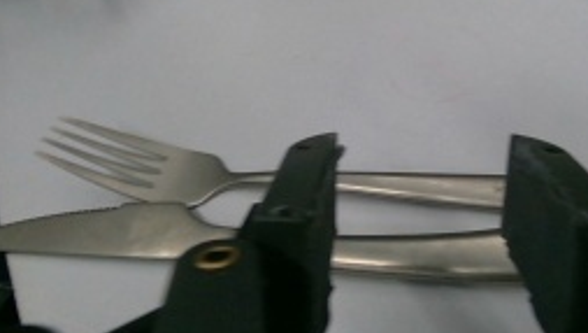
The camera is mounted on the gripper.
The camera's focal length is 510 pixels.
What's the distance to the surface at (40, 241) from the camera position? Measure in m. 0.19m
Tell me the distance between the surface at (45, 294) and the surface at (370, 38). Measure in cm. 15cm
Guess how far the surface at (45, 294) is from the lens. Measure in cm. 19cm
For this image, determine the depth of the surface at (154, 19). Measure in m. 0.26m
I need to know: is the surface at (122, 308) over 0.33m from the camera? no
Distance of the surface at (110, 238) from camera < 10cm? no
